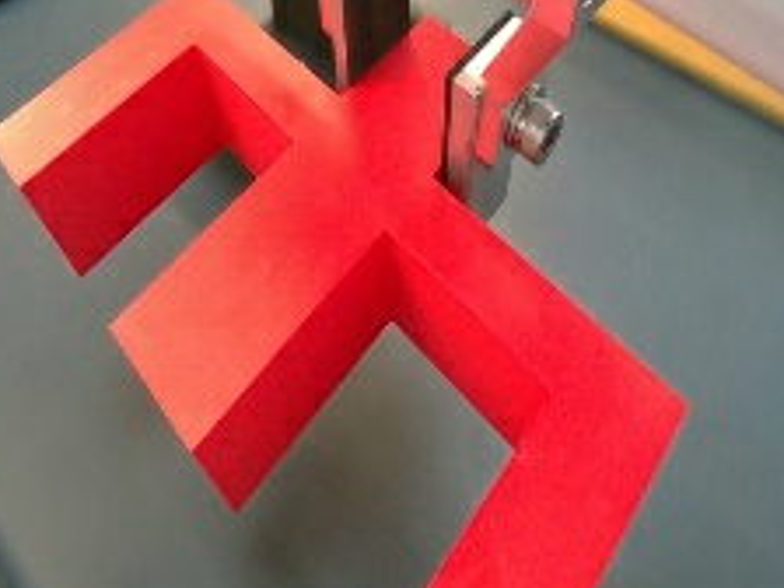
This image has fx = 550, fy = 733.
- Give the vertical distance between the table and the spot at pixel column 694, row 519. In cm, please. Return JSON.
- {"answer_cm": 0.0}
